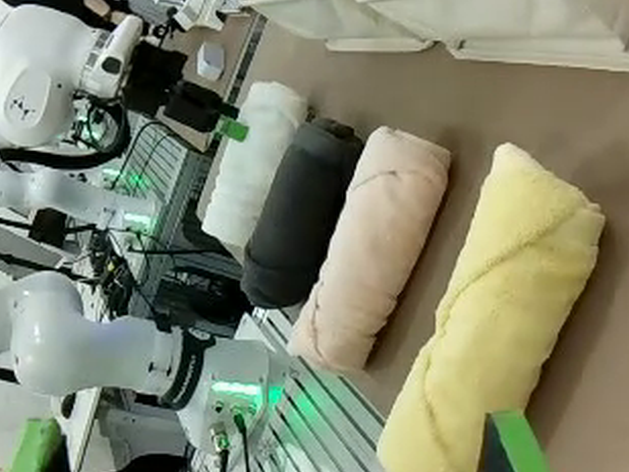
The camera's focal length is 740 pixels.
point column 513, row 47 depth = 55.9 centimeters
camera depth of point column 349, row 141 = 76.9 centimeters
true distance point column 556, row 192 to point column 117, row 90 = 60.6 centimeters
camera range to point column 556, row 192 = 42.7 centimeters
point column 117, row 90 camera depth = 86.9 centimeters
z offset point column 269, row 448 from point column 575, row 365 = 61.6 centimeters
